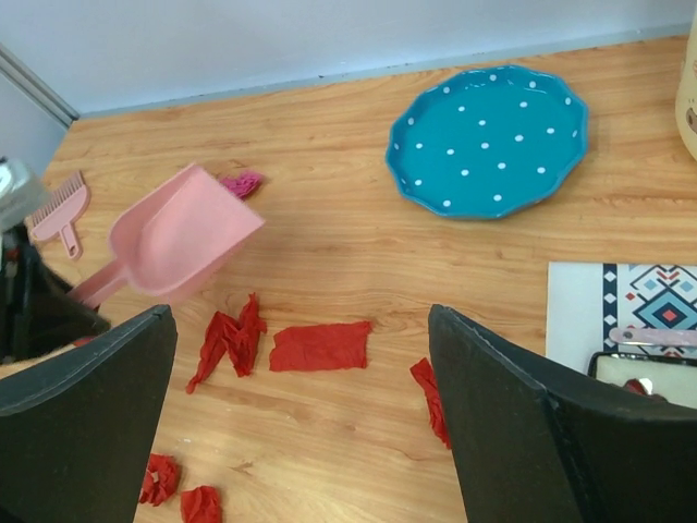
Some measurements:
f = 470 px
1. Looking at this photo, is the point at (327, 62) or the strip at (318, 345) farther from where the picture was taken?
The point at (327, 62)
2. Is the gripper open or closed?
It is open.
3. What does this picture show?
A wooden table seen from a gripper's camera, with a pink dustpan, a small pink brush, pieces of crumpled red material, a polka-dot plate and a patterned mat on it.
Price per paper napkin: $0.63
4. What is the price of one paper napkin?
One paper napkin costs $0.63.
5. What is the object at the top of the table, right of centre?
It is a blue plate with white polka dots and a wavy rim.
